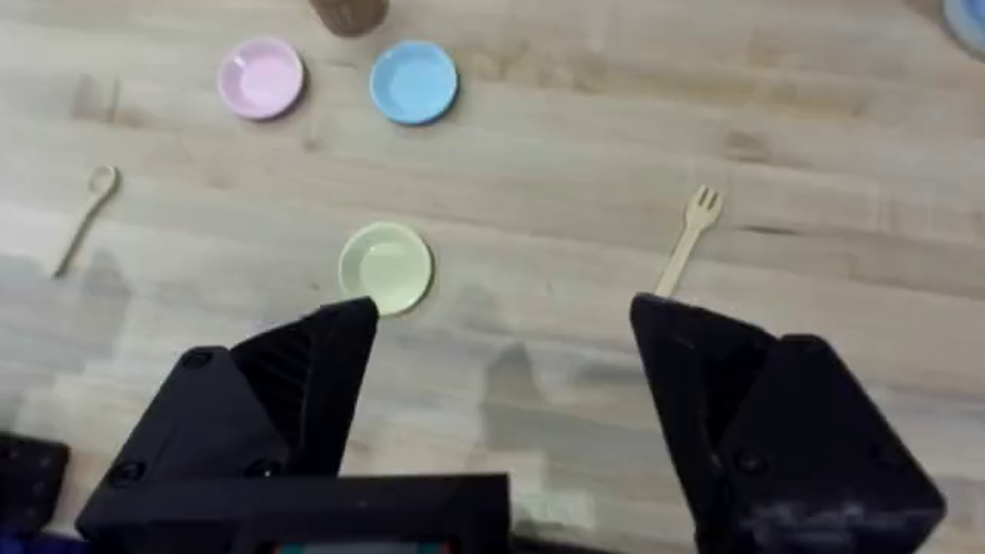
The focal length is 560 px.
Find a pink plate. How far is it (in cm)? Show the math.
Position in the image: (260, 80)
Edges: (219, 80), (303, 80)
Size in the image = 303 - 219 = 84 px
Actual size ~ 8.1 cm
Depth = focal length * actual size / size in the image = 560 * 8.1 / 84 = 54.0 cm
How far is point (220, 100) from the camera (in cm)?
52.5
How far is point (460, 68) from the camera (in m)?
0.516
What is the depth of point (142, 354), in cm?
48.3
